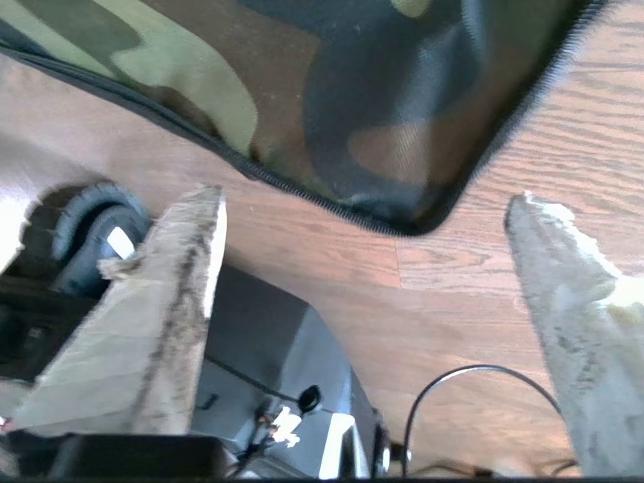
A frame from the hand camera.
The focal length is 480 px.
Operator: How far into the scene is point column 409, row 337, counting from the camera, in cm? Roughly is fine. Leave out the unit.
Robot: 62
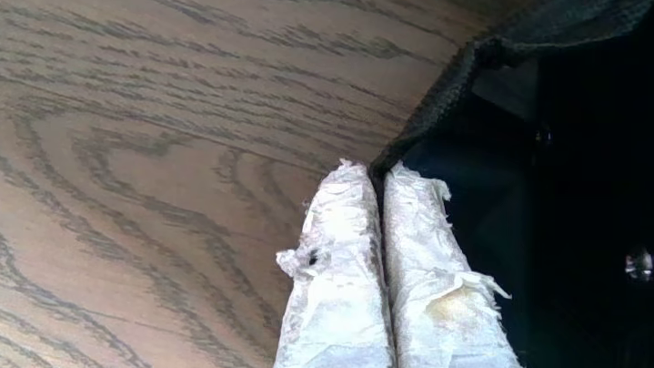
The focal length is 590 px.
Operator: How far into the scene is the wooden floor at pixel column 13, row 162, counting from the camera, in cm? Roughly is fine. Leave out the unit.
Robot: 19
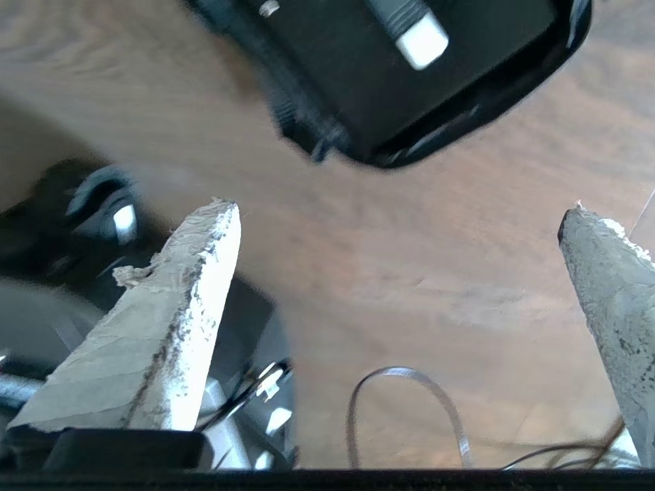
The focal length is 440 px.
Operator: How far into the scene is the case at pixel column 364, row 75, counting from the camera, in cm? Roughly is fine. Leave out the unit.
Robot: 32
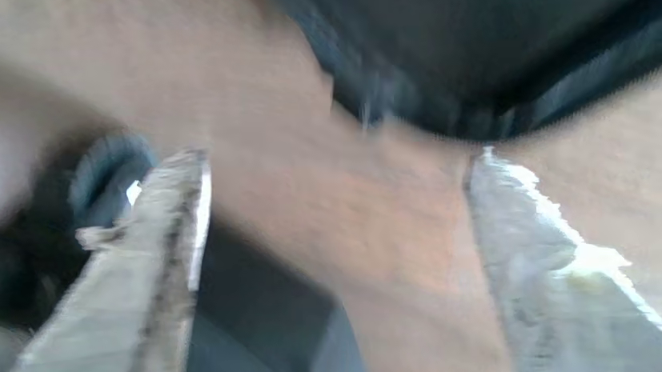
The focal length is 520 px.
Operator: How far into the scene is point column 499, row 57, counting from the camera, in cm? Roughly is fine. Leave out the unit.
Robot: 21
